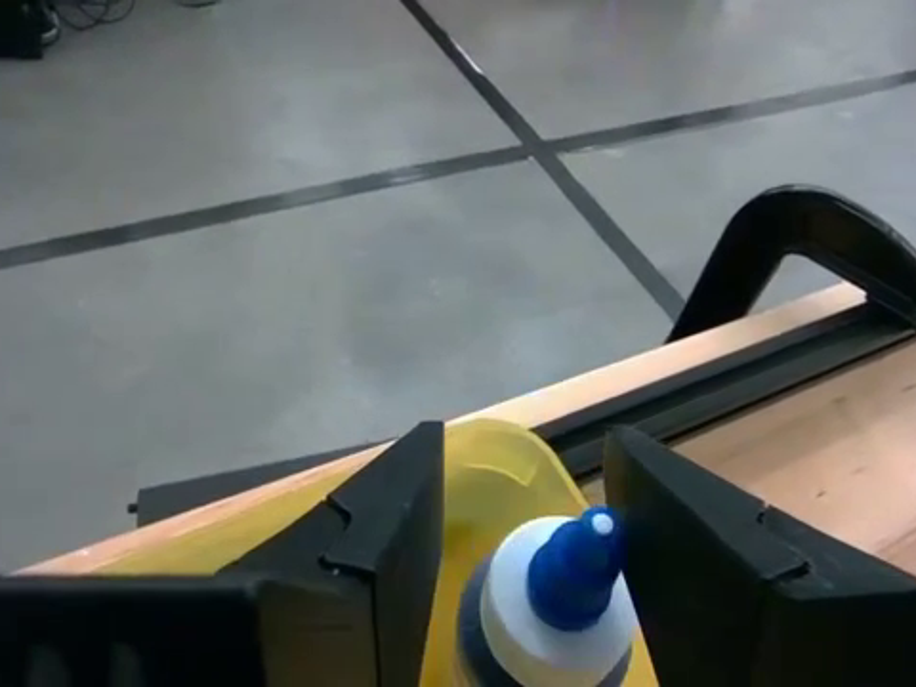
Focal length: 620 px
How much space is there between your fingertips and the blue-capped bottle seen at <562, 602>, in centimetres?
2.6 centimetres
